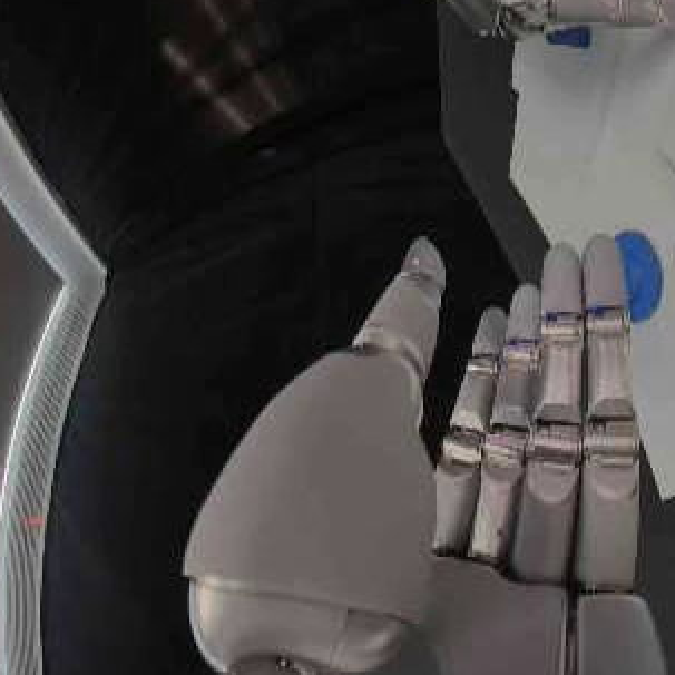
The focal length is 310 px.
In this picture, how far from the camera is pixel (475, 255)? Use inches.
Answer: 27.9 inches
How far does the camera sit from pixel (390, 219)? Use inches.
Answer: 34.5 inches
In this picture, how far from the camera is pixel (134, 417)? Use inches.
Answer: 37.3 inches
